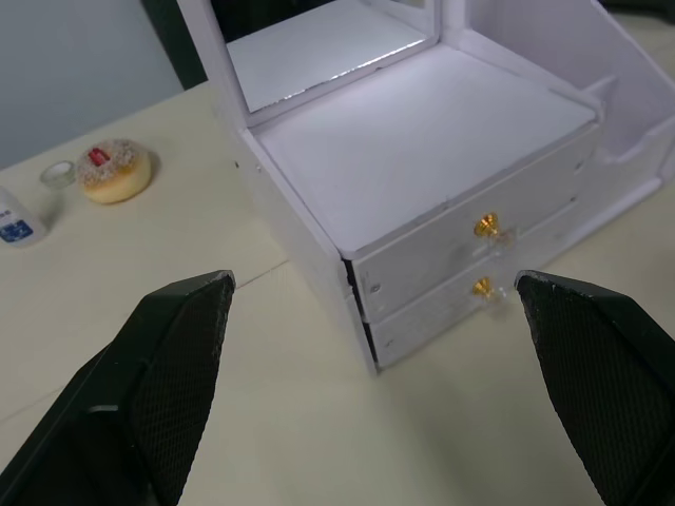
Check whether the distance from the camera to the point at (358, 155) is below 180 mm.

no

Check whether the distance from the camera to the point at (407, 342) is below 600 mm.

yes

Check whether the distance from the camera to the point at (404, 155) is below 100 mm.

no

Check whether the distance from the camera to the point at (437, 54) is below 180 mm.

no

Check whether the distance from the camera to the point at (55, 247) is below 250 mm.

no

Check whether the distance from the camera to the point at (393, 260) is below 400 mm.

yes

